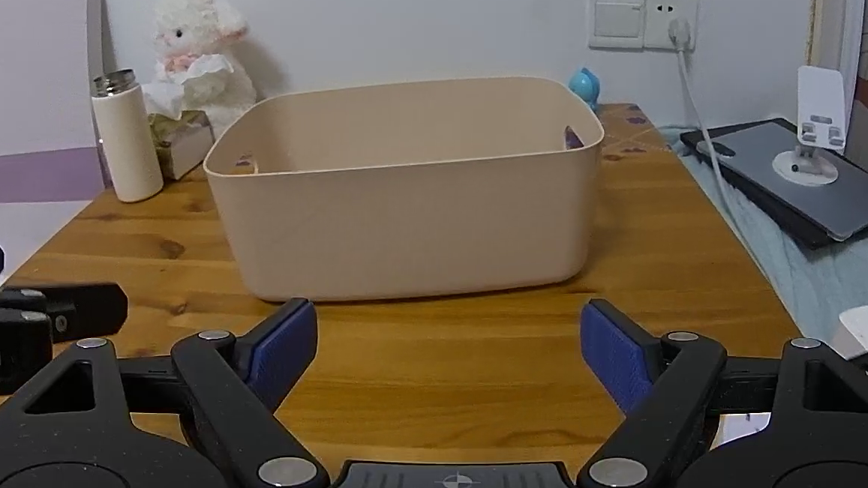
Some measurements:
**Give me the width of the beige tub near (445, 185), please. (in inches)**
10.3 in

